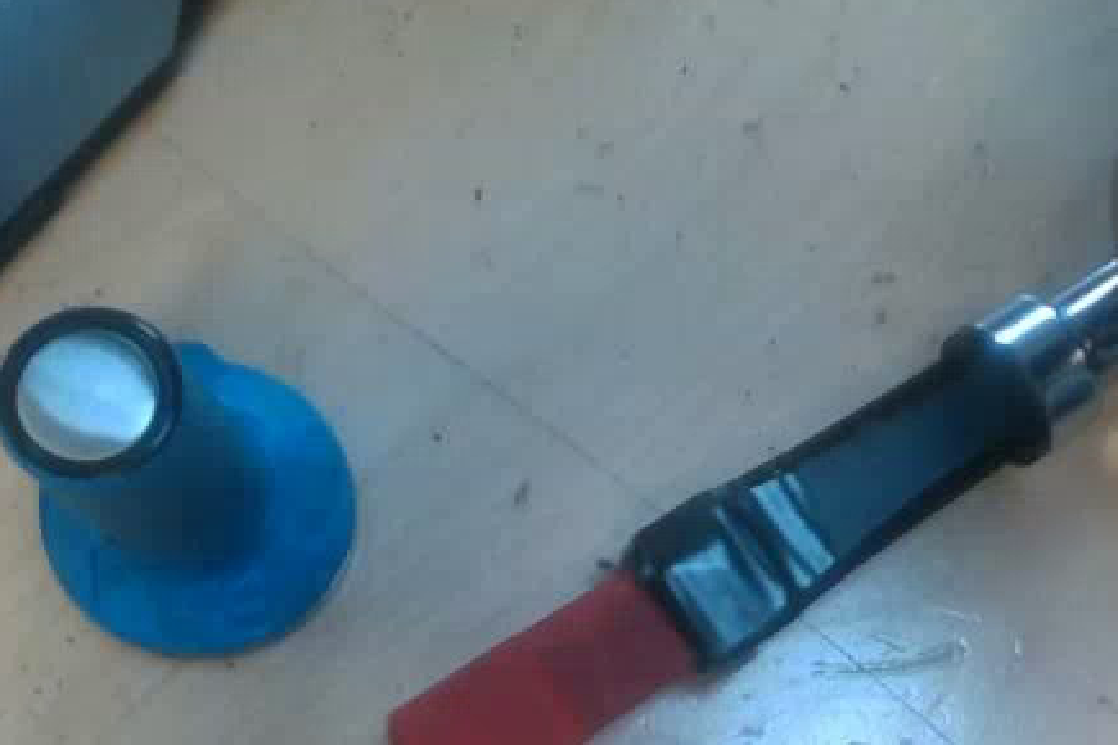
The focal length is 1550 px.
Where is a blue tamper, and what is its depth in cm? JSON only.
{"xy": [194, 479], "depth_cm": 21.9}
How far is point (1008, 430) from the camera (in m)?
0.26
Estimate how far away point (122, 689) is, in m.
0.26
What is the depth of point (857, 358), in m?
0.28
